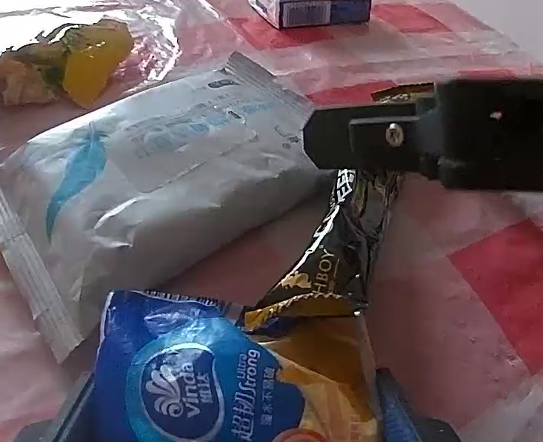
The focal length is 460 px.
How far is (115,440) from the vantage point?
0.09m

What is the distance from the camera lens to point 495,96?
0.07 meters

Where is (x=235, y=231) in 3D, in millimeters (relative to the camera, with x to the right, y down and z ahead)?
(-12, 3, 147)

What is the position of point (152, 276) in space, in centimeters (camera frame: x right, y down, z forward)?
(-3.6, 1.6, 13.2)

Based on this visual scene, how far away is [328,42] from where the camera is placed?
27.4 centimetres

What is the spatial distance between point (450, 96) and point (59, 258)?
115 millimetres

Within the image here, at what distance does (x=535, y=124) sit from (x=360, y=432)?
7.6 centimetres

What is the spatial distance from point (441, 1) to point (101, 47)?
0.31 metres

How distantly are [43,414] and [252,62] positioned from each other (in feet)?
0.59

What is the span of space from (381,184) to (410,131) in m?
0.06

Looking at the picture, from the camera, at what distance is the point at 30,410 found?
111 mm

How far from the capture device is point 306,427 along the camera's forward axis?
0.310ft

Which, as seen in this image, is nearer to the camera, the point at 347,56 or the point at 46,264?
the point at 46,264

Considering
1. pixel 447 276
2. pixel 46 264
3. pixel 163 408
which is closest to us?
pixel 163 408

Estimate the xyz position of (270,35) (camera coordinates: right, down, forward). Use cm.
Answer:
(0.1, -11.9, 27.7)

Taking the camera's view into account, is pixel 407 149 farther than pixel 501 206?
No

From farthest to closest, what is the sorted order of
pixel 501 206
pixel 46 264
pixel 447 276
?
pixel 501 206
pixel 447 276
pixel 46 264

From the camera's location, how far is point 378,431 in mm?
97

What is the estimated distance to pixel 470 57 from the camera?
0.937ft

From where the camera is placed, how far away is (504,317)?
144mm

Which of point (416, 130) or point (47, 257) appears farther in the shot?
point (47, 257)

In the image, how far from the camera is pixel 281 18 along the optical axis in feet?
0.91

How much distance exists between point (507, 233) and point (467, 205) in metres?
0.02
